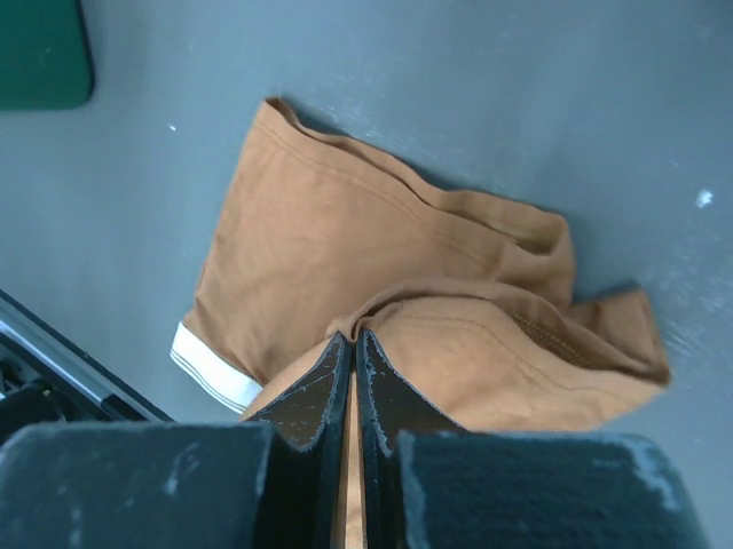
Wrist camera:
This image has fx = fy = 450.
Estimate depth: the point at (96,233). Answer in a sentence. It's about 337 mm away.
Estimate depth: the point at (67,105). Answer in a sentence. It's about 284 mm away.
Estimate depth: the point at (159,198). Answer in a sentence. It's about 297 mm away.
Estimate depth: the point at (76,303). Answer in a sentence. It's about 376 mm away.
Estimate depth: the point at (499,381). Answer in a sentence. It's about 203 mm away.
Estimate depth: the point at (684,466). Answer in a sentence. It's about 203 mm away.
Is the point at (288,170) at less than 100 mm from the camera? no
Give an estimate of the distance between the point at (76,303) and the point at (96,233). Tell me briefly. Somewhere around 80 mm.
